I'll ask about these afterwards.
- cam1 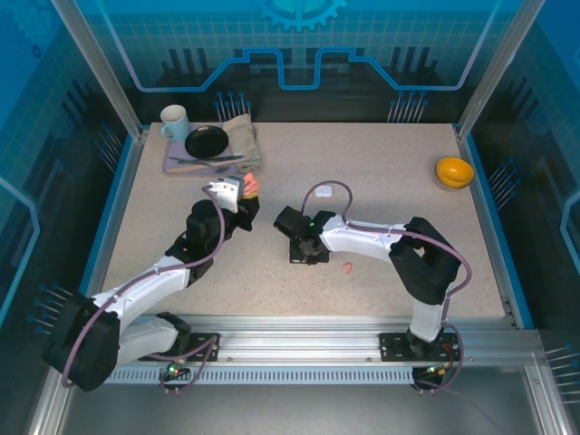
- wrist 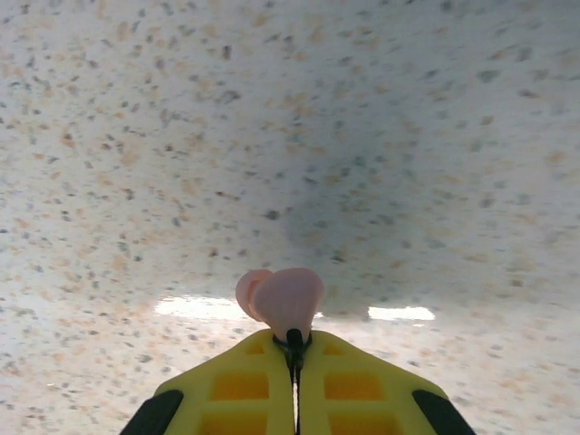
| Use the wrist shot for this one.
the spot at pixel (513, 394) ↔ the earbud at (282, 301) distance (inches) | 3.3 |
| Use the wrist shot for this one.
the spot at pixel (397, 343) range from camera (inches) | 4.5 |
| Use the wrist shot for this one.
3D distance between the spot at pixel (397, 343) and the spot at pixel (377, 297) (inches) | 0.7 |
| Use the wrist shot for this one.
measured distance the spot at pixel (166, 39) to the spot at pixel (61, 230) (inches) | 2.8 |
